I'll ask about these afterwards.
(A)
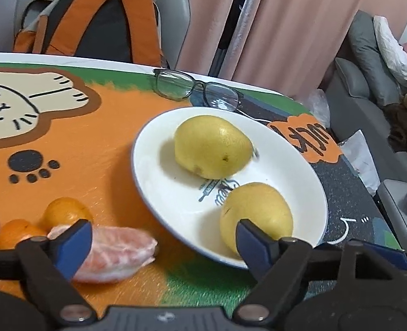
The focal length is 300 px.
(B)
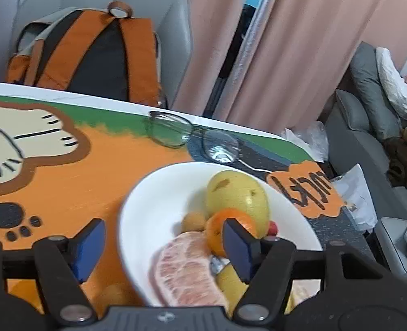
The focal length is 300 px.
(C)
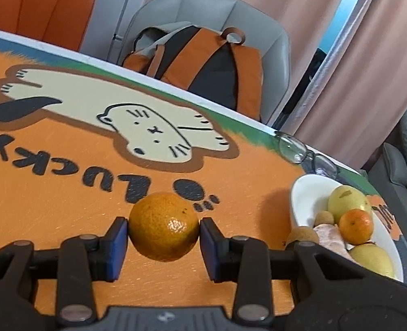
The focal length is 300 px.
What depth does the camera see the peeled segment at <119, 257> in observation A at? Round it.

Its depth is about 7 inches.

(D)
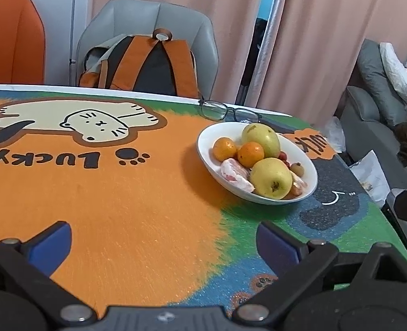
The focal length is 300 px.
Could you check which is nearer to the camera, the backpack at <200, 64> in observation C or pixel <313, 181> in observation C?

The closer one is pixel <313, 181> in observation C.

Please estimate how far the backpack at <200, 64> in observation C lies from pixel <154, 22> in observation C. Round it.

About 8 inches apart.

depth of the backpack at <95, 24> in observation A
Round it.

Looks like 24 inches.

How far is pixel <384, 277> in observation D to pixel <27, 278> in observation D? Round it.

The distance is about 4 inches.

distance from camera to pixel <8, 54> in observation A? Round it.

15 inches.

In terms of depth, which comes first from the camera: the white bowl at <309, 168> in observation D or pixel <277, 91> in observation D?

The white bowl at <309, 168> in observation D is the nearer one.

